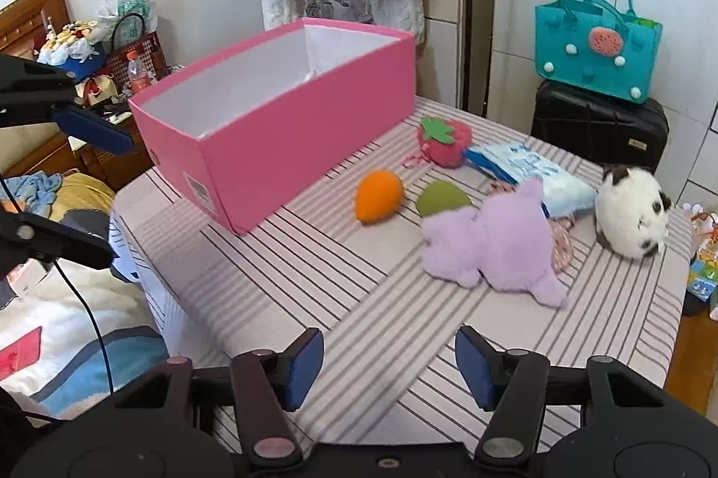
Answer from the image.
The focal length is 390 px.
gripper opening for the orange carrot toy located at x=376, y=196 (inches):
1.8
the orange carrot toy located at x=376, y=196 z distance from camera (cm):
31.6
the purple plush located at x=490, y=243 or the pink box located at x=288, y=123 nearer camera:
purple plush
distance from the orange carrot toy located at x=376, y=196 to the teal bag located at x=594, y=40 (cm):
70.1
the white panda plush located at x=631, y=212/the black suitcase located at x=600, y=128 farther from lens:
black suitcase
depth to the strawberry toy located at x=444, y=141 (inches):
14.2
